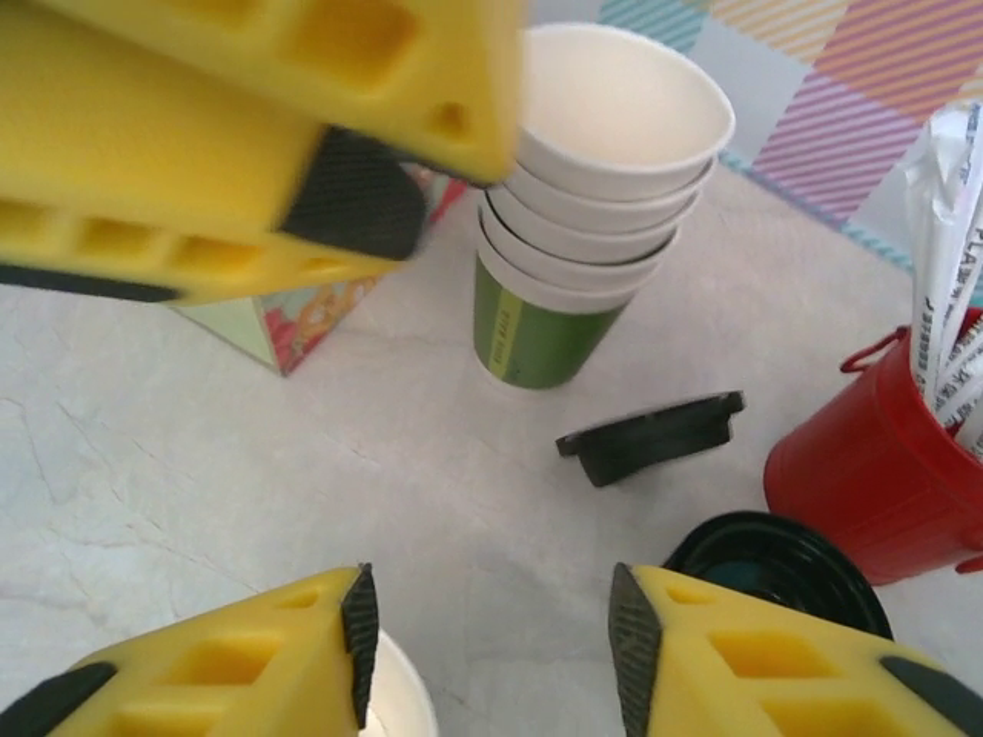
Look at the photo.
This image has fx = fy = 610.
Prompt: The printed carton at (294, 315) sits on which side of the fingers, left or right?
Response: Left.

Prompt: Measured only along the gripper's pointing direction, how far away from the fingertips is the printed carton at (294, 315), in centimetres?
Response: 21.9 cm.

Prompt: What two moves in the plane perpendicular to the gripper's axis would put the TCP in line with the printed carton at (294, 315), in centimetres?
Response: 9.9 cm to the left and 3.8 cm down.

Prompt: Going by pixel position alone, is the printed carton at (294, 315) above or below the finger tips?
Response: Above.

